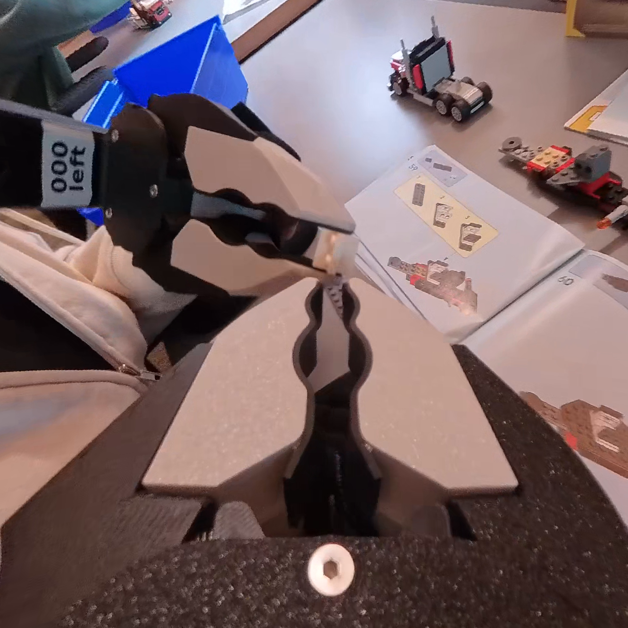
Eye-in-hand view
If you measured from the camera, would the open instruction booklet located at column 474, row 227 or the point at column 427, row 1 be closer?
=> open instruction booklet located at column 474, row 227
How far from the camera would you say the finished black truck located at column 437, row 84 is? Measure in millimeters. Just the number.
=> 395
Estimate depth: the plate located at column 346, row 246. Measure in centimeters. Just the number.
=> 15.0
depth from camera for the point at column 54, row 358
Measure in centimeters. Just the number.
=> 24.2
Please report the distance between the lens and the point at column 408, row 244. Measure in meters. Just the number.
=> 0.329
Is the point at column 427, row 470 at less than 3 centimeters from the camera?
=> No
